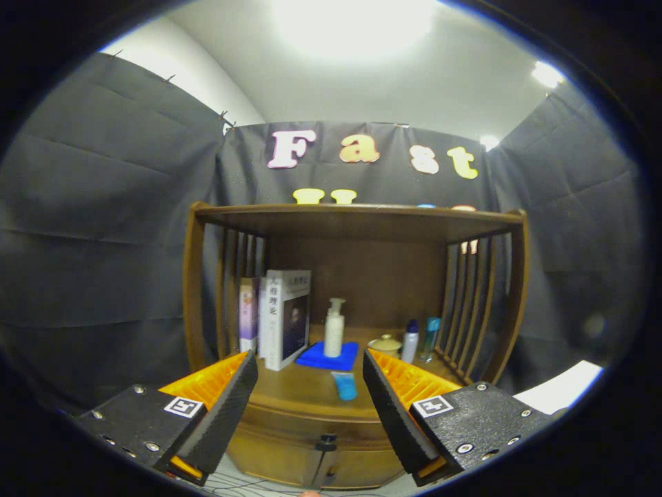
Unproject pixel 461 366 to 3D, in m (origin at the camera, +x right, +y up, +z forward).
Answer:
(0.300, -0.291, 0.371)

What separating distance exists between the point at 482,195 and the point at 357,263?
1.099 m

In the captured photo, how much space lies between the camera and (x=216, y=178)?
1.104 m

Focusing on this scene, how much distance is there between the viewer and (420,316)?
59.5cm

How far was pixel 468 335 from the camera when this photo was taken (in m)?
0.377

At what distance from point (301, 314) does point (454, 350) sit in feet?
1.280

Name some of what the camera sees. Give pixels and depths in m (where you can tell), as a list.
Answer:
- lidded pot (384, 344): 0.482 m
- small blue tube (345, 384): 0.350 m
- white sheet (558, 386)
- wooden cabinet (358, 227)
- blue cloth (332, 356): 0.489 m
- white pump bottle (335, 328): 0.504 m

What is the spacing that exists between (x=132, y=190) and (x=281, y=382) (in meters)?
0.947

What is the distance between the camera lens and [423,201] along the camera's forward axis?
3.745ft

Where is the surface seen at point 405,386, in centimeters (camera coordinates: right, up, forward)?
(4.1, -8.0, 9.1)

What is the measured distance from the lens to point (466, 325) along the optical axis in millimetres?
416

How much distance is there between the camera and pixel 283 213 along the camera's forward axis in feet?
1.062

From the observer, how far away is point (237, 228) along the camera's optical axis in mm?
457

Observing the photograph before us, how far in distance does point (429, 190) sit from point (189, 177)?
1294 mm

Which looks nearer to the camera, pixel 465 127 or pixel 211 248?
pixel 211 248

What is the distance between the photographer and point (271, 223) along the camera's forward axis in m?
0.413

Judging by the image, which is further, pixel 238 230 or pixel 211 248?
pixel 211 248

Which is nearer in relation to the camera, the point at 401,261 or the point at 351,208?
the point at 351,208
